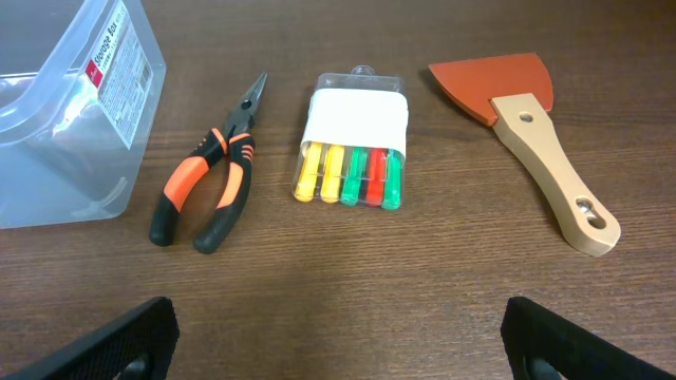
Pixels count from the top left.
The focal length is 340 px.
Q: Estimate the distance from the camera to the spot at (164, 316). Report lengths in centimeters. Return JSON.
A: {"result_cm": 9.0}
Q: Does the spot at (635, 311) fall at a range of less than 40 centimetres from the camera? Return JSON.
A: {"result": true}
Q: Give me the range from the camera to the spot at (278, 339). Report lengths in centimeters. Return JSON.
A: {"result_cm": 18.3}
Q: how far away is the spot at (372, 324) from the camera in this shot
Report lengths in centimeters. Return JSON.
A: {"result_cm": 18.7}
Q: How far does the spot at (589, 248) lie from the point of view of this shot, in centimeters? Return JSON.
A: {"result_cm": 20.4}
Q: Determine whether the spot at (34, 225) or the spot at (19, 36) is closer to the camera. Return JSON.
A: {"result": "spot at (34, 225)"}
